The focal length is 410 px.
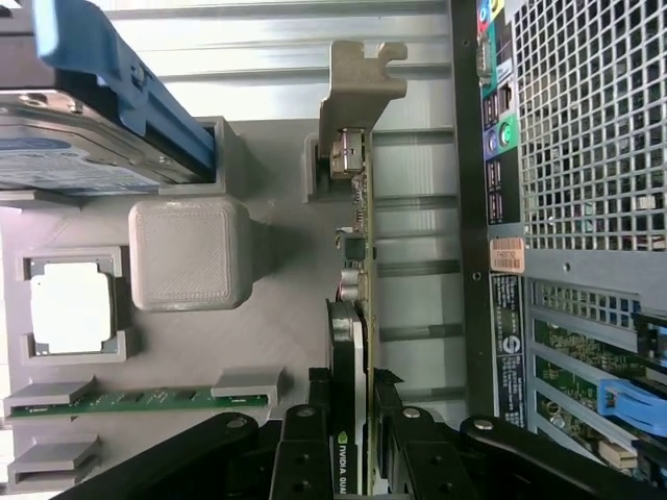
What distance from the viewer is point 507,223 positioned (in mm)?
213

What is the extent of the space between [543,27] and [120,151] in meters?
0.18

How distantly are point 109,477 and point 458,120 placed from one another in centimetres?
22.8

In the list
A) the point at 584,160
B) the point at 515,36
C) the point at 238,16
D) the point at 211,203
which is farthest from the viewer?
the point at 238,16

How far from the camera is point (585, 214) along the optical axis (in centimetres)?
15.2

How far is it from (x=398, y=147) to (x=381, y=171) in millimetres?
18

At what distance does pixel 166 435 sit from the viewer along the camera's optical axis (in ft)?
0.80

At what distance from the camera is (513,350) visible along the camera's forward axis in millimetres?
238

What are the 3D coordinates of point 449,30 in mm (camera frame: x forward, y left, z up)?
(247, -71, 136)

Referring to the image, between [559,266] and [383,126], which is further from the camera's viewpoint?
[383,126]

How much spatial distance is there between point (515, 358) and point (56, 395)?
0.838 ft

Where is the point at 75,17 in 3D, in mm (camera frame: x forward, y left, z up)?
(86, 54, 50)

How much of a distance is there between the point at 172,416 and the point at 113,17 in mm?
243

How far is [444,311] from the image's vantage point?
25.5cm

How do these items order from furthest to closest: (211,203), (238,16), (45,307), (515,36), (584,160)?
1. (238,16)
2. (45,307)
3. (515,36)
4. (584,160)
5. (211,203)

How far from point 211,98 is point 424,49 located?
134 mm

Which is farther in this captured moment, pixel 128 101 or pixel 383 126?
pixel 383 126

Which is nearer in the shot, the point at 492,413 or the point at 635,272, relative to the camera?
the point at 635,272

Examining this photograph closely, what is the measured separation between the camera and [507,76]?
0.20 m

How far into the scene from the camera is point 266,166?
0.24 metres

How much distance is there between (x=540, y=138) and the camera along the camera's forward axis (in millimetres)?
179

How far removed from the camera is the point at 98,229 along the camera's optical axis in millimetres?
238

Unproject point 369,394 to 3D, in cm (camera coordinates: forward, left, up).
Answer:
(14.2, -1.3, -4.8)
